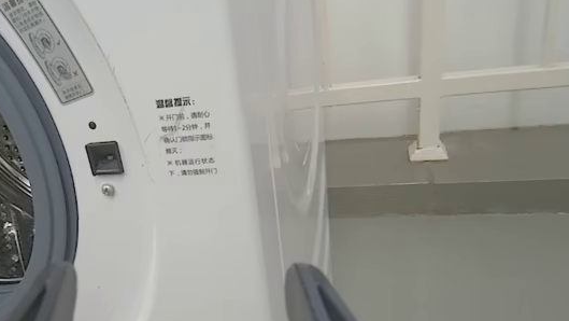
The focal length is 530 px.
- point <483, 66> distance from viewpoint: 107.6 cm
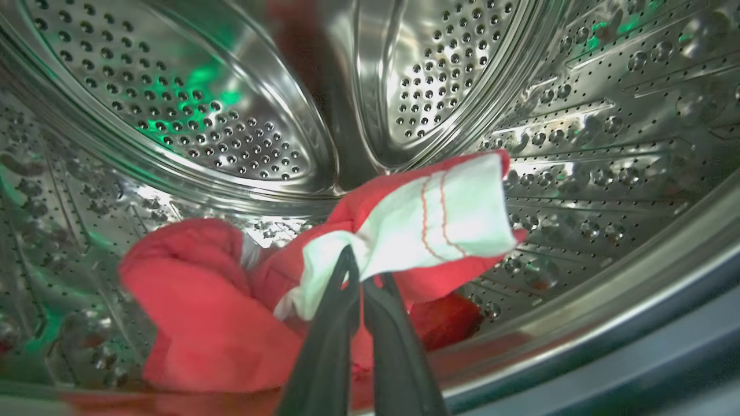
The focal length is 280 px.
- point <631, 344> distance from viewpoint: 10.4 cm
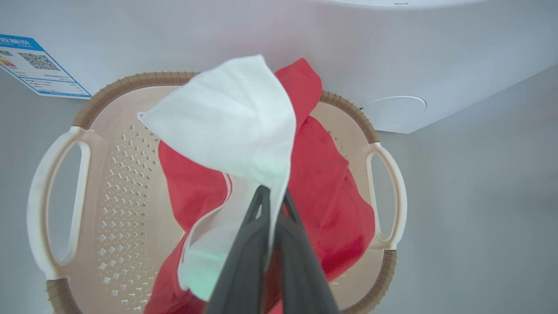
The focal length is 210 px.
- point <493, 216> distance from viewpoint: 42.0 cm
